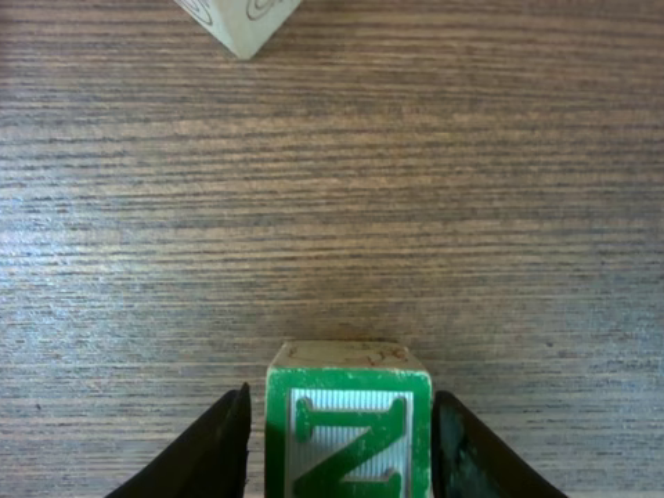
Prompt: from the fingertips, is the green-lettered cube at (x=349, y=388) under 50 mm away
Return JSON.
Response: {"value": true}

